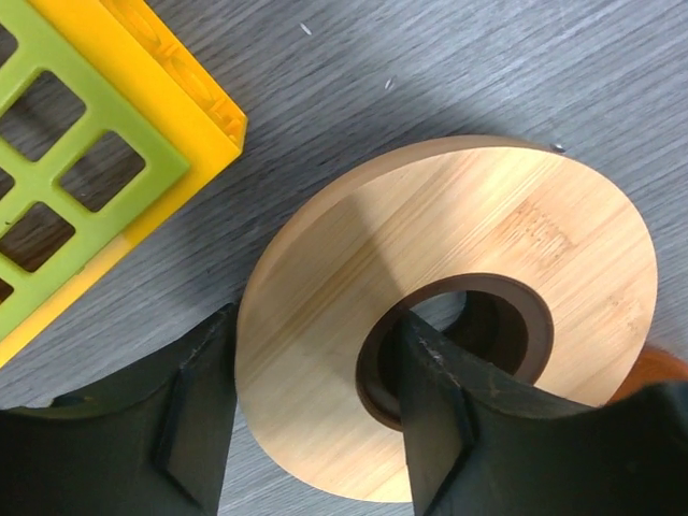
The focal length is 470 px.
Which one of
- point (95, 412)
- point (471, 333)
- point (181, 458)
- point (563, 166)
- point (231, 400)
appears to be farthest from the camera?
point (471, 333)

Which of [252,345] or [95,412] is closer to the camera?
[95,412]

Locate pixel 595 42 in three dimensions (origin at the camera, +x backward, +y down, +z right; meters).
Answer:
(-0.124, -0.056, 0.066)

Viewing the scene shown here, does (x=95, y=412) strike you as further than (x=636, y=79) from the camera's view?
No

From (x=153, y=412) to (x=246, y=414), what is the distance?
0.054 meters

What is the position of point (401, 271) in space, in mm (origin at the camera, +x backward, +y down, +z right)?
(-111, 3, 14)

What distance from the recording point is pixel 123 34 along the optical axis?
0.080m

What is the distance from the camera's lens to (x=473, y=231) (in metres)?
0.109

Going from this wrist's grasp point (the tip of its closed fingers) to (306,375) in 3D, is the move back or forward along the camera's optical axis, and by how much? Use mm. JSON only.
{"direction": "back", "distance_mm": 29}

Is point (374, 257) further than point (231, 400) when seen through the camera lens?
No

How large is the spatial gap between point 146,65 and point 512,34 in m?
0.090

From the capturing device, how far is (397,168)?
10.0cm

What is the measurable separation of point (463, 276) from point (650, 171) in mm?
77

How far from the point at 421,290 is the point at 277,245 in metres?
0.037

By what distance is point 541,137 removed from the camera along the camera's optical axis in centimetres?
13.4

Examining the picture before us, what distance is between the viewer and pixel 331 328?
11.5 cm

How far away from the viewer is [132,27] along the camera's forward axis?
8.5cm

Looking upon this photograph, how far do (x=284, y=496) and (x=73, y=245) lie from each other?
0.484 feet

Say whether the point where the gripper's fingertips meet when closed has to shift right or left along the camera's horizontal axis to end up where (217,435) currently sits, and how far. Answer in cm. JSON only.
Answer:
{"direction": "left", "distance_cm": 2.3}

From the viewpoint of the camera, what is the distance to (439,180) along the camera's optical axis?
4.00 inches

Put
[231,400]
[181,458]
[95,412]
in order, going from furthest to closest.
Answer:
[231,400] > [181,458] > [95,412]

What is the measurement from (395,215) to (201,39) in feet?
0.209

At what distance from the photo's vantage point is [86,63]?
0.080 metres

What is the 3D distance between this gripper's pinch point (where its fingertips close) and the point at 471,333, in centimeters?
5.0

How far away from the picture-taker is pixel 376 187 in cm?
10.0

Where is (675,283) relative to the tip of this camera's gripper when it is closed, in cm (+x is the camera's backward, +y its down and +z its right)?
(-1.7, -1.0, 12.5)

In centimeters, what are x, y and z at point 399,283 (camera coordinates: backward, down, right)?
(-11.2, 0.6, 1.3)
